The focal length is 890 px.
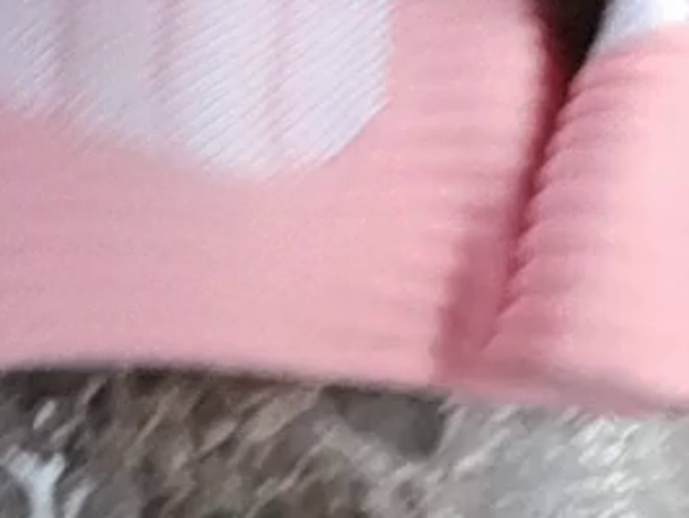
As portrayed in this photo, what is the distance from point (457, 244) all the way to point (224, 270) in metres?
0.031

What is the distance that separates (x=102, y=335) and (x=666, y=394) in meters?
0.072

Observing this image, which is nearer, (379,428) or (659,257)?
(659,257)

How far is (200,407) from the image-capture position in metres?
0.120

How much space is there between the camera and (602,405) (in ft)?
0.345

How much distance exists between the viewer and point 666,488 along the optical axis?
0.123 m

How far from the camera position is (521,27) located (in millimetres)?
121

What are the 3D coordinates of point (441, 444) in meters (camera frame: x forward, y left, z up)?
(0.122, -0.014, -0.026)

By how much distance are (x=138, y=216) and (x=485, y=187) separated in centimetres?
4.6

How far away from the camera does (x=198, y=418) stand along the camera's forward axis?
12.0 centimetres

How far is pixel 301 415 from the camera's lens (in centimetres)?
12.1

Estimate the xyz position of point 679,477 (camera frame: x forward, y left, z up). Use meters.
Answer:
(0.124, -0.050, -0.031)

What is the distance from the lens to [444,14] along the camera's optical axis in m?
0.121

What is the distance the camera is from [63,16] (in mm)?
120

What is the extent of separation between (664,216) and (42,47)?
0.085m

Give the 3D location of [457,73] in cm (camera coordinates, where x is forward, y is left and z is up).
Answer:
(11.9, -1.5, 2.5)

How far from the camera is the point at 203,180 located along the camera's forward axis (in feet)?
0.385

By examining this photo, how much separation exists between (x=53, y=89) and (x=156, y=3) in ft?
0.062
